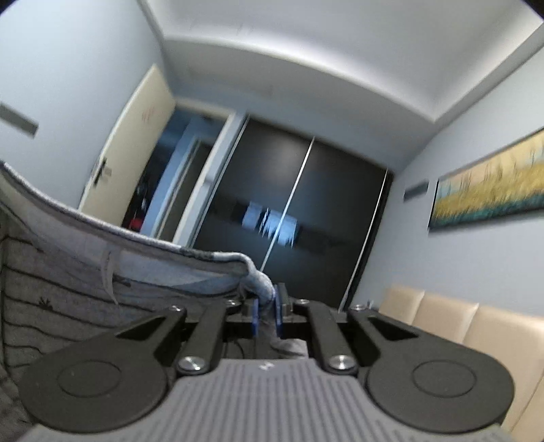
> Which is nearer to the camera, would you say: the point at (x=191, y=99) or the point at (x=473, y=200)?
The point at (x=473, y=200).
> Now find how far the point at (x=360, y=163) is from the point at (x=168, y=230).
10.2 ft.
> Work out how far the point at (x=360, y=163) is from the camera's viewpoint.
8.9 ft.
